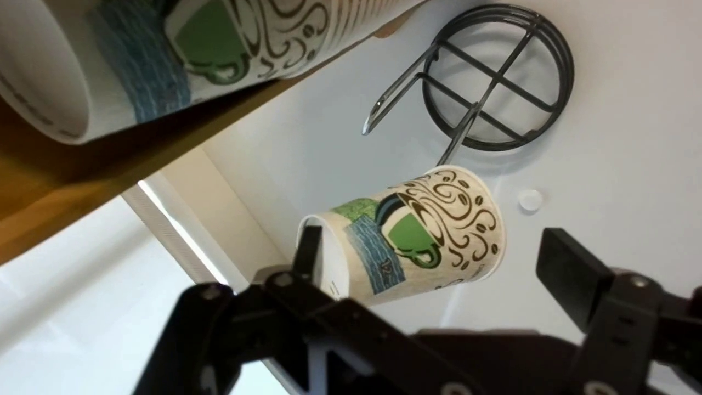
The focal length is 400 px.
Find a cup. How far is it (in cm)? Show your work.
Location: (438, 220)
Edges: (388, 188), (420, 293)
Size in the image = sqrt((420 - 388)^2 + (293 - 188)^2) = 110 px
Actual size ≈ 6.8 cm
Depth = focal length * actual size / size in the image = 400 * 6.8 / 110 = 24.7 cm
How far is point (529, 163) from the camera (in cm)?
50.6
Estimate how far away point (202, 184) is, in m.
0.79
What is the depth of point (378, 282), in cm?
22.4
